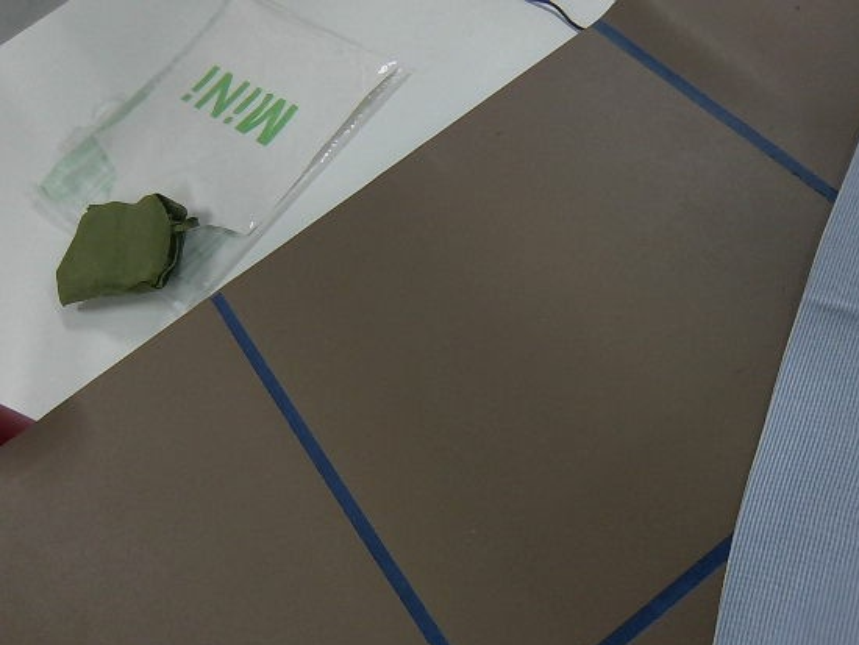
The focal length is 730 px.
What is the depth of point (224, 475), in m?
0.521
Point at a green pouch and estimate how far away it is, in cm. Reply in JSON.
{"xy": [127, 245], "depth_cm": 71.8}
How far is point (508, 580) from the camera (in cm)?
45.1
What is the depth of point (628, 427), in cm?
47.7
